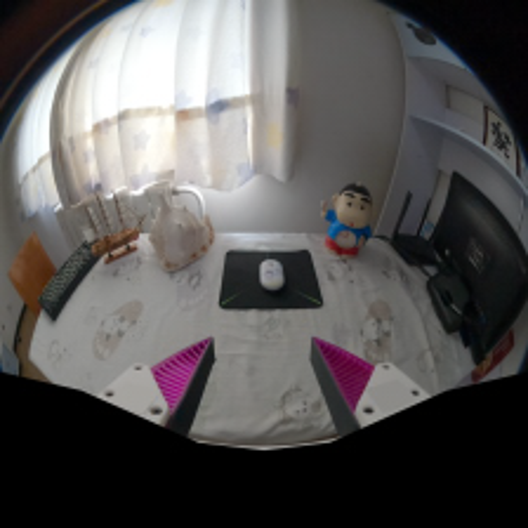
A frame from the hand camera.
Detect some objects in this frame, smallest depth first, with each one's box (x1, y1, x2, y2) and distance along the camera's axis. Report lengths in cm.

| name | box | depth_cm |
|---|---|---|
| white computer mouse | [259, 259, 285, 290] | 50.5 |
| wooden ship model | [85, 193, 146, 264] | 50.8 |
| black mouse pad | [219, 250, 323, 309] | 51.5 |
| cartoon boy figurine | [321, 182, 372, 257] | 51.5 |
| black router | [391, 191, 438, 266] | 62.0 |

